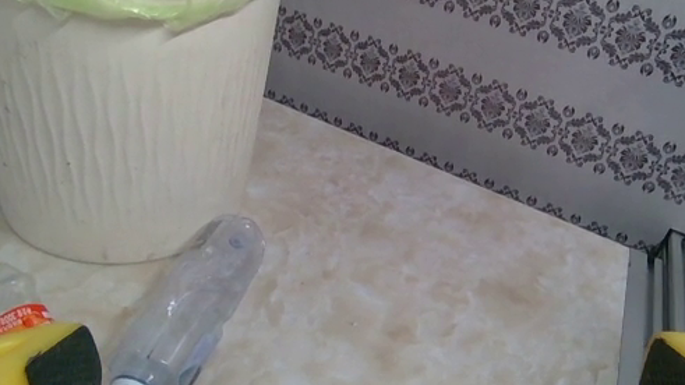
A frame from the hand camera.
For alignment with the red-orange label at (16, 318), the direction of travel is left.
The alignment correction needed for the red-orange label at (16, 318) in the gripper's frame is 0.211 metres left and 0.159 metres down.
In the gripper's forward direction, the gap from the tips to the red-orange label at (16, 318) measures 0.179 metres.
